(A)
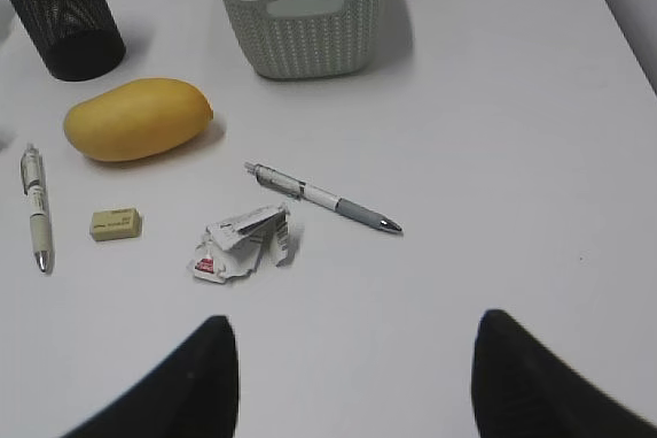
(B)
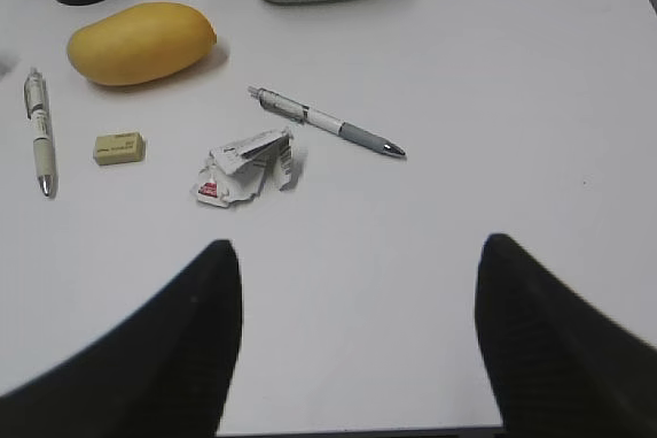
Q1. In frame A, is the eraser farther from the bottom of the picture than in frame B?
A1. no

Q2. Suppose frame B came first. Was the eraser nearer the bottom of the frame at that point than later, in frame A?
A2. no

